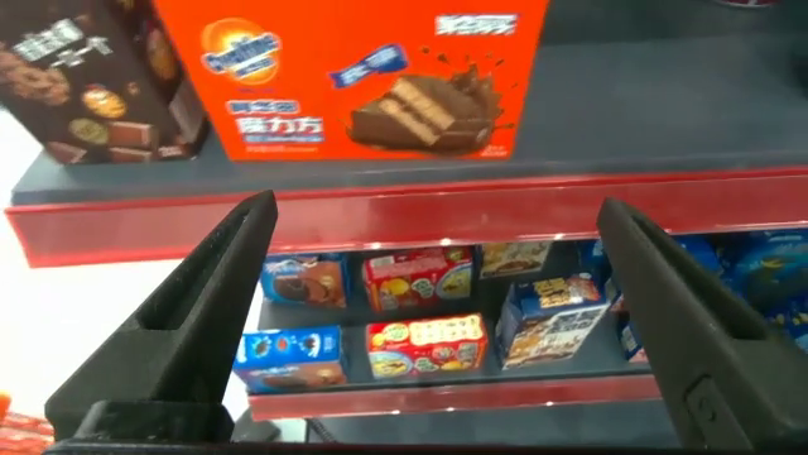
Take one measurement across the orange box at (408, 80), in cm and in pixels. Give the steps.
Physical size ≈ 15.6 cm
Edge pixels: (192, 80), (528, 80)
Size in the image = 528 − 192 = 336 px
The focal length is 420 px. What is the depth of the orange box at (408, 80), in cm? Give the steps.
Depth = focal length × physical size ÷ size in the image = 420 × 15.6 ÷ 336 = 19.5 cm
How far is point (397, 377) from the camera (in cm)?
49.3
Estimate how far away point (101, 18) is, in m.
0.16
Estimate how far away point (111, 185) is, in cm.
21.6
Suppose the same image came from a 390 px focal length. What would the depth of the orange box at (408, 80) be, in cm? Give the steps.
Depth = focal length × physical size ÷ size in the image = 390 × 15.6 ÷ 336 = 18.1 cm
